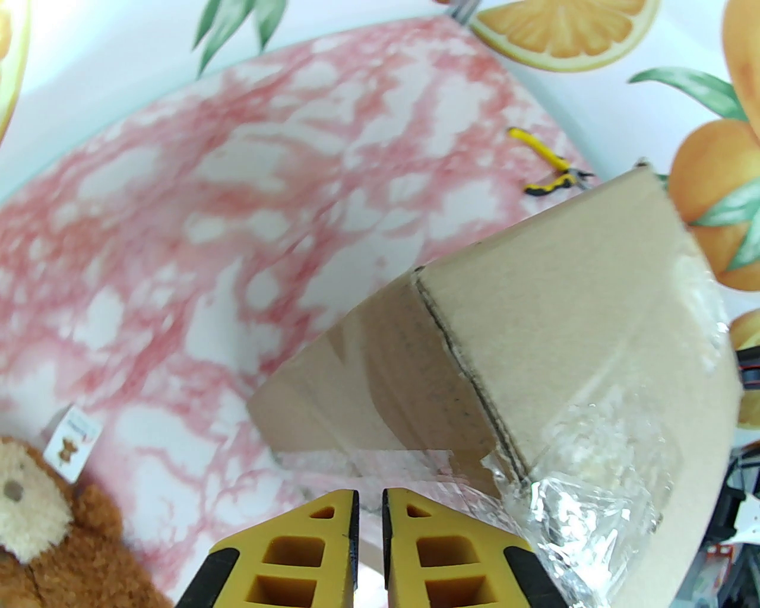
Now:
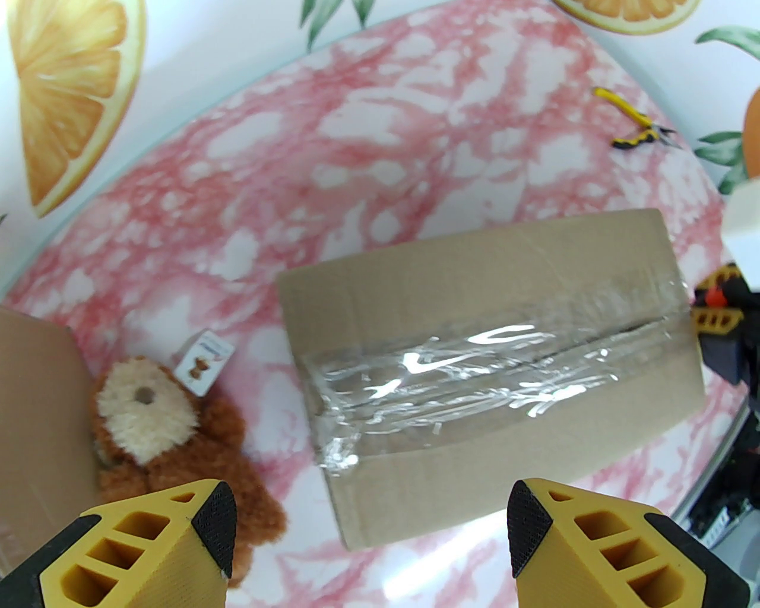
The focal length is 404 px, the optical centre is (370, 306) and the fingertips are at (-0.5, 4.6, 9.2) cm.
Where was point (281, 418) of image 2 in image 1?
[158, 506]
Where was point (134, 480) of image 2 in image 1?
[21, 577]
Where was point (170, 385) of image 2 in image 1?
[38, 475]
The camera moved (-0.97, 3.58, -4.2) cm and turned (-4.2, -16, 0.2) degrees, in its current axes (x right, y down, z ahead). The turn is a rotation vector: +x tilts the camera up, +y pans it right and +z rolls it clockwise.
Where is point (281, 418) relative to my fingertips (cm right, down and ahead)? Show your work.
In image 1: (158, 506)
Lens distortion: too large to triangulate
Depth by eye ~ 32.4 cm
Right of the camera ~ -7.5 cm
Down from the camera ~ 9.4 cm
Offset = (right, down, depth) - fingertips = (-7.5, 9.4, 32.4) - (-0.5, 4.6, 9.2) = (-7.0, 4.8, 23.2) cm
Between the fingers? no
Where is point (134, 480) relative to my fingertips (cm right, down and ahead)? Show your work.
In image 1: (21, 577)
Lens distortion: too large to triangulate
Depth by eye ~ 22.1 cm
Right of the camera ~ -16.5 cm
Down from the camera ~ 12.2 cm
Offset = (right, down, depth) - fingertips = (-16.5, 12.2, 22.1) - (-0.5, 4.6, 9.2) = (-16.0, 7.6, 12.9) cm
Between the fingers? no
